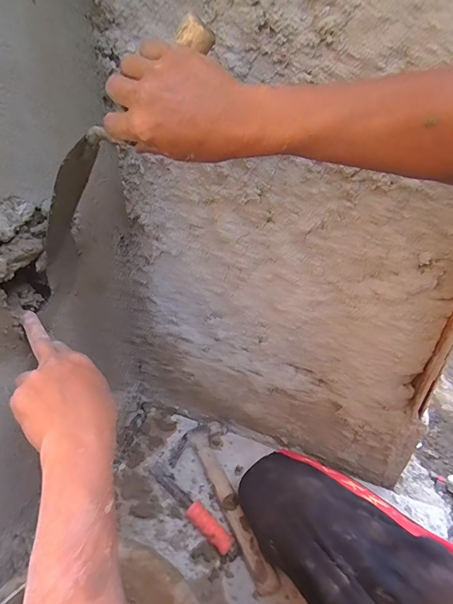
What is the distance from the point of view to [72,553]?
25.6 cm

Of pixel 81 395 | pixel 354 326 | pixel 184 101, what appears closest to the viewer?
pixel 184 101

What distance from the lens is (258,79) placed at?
0.430 metres

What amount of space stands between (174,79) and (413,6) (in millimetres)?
236

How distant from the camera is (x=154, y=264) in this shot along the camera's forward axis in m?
0.635

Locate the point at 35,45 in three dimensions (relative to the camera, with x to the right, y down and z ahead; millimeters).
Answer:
(-192, -259, 388)

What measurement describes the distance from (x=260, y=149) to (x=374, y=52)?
0.174 metres

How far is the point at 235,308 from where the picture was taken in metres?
0.638

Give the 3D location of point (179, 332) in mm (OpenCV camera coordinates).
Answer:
(-87, 56, 714)

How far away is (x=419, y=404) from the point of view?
24.43 inches

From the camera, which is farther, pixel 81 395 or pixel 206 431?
pixel 206 431

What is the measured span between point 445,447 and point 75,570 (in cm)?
105.9

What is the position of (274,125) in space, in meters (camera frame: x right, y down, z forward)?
(0.039, -0.143, 0.312)

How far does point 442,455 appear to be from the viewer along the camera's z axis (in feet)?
3.329

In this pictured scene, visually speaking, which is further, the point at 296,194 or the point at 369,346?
the point at 369,346

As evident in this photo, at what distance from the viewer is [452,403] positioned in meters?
1.114

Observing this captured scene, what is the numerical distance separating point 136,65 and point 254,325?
41.7 cm

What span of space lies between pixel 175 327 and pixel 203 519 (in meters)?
0.325

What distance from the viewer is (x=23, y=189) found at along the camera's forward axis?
407 millimetres

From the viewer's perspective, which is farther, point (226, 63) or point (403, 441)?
point (403, 441)

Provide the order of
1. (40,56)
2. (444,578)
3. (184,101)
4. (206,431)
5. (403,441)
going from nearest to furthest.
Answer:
(184,101) < (40,56) < (444,578) < (403,441) < (206,431)

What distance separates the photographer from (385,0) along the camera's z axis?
0.356m

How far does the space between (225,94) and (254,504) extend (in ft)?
1.872
